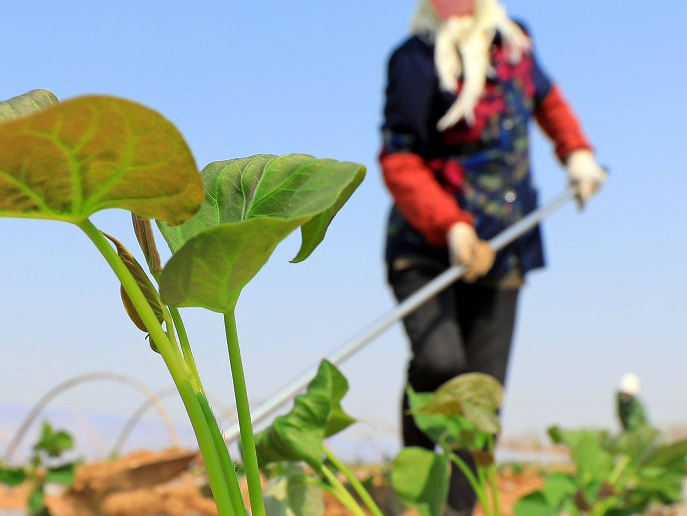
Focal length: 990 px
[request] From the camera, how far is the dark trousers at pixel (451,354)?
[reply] Approximately 2.30m.
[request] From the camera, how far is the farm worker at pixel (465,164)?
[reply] Approximately 2.44m.
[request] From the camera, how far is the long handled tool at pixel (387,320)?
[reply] Approximately 2.21m.
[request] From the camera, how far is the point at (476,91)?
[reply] Approximately 2.34m.
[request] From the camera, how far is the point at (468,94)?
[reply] Approximately 2.33m.
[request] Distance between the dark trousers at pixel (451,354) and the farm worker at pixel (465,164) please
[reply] Approximately 0.50m.
